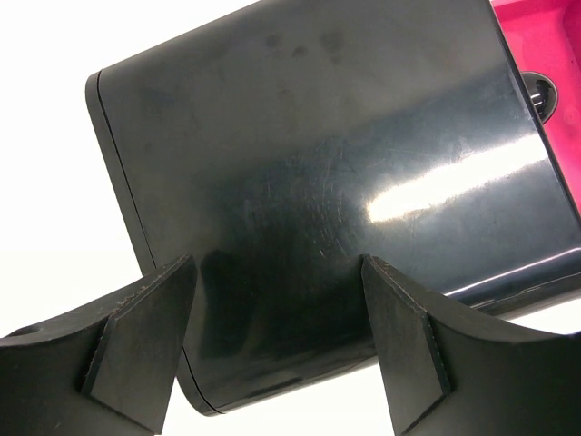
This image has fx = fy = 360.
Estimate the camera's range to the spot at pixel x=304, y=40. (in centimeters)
~15.9 cm
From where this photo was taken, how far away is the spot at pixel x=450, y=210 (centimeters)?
~15.0 cm
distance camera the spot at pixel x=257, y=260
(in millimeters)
~158 mm
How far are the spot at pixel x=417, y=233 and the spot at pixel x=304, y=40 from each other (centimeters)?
~9.9 cm
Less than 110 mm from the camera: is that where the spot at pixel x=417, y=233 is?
Nope
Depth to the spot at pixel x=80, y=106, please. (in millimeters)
~373 mm
